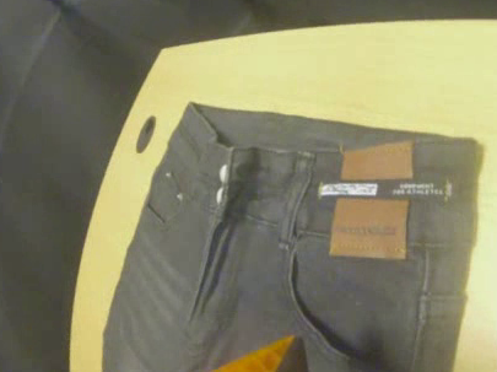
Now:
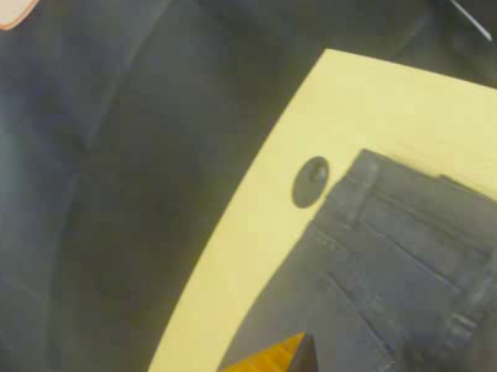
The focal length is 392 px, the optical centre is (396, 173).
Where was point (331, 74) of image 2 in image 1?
[161, 65]
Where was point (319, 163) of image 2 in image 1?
[149, 122]
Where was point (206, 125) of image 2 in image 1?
[84, 123]
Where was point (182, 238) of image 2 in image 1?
[78, 220]
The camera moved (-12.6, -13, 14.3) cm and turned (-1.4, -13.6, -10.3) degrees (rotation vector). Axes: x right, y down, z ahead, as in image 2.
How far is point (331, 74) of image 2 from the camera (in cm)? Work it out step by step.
Same point in image 1: (161, 65)
Lens distortion: too large to triangulate
Depth ≈ 45.2 cm
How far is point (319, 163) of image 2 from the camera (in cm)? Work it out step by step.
Same point in image 1: (149, 122)
Lens distortion: too large to triangulate
Depth ≈ 37.7 cm
